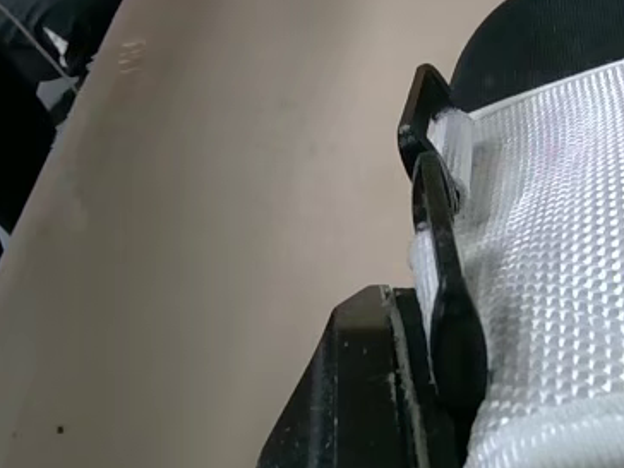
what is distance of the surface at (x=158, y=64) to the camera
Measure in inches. Looking through the camera, the surface at (x=158, y=64) is about 9.9 inches away.
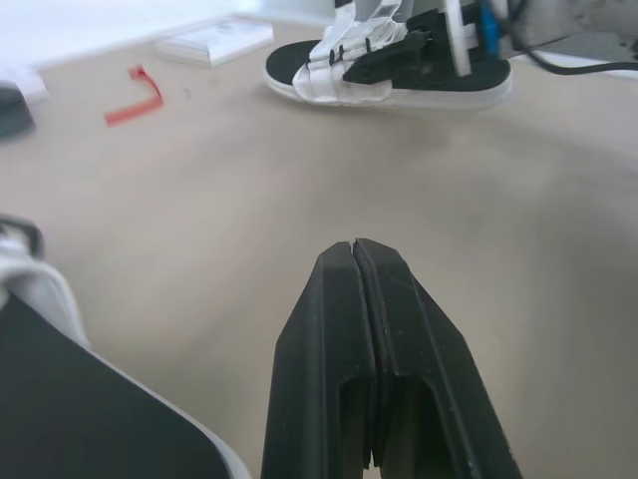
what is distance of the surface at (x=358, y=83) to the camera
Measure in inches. Looking through the camera, the surface at (x=358, y=83) is about 14.1 inches away.
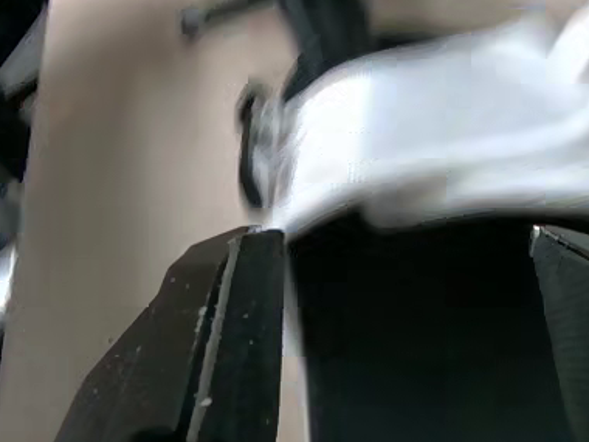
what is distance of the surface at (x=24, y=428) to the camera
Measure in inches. Looking through the camera, the surface at (x=24, y=428) is about 8.4 inches away.
